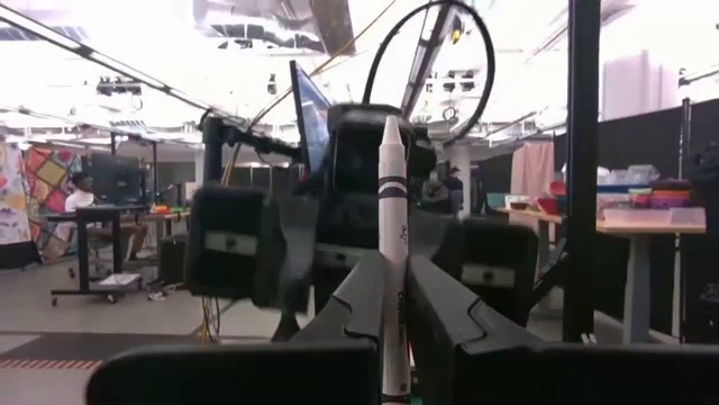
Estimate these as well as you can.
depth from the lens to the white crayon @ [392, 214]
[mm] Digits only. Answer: 106
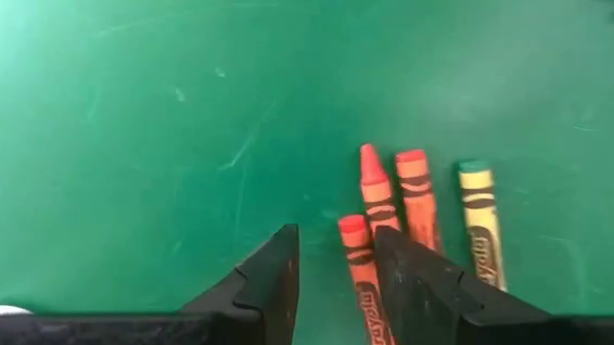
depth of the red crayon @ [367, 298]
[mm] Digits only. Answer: 113
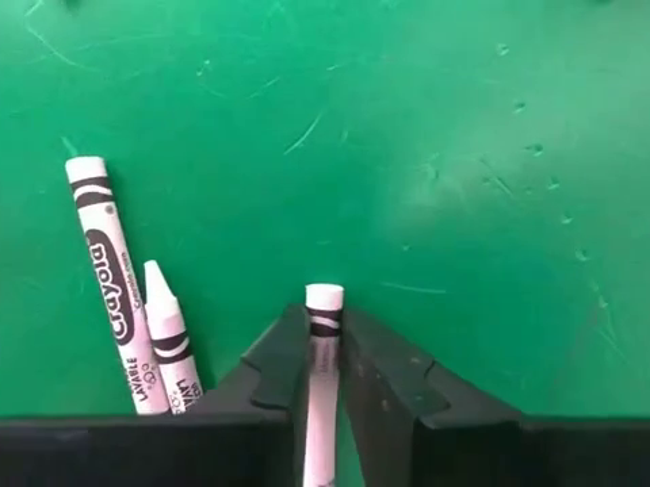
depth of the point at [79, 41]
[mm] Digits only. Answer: 101
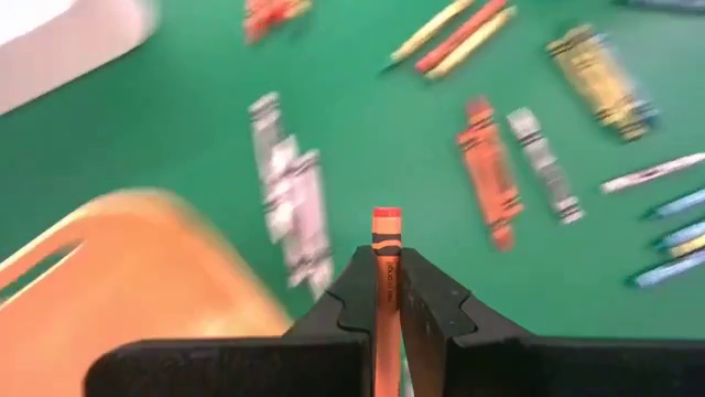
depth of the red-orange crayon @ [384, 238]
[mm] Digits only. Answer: 99
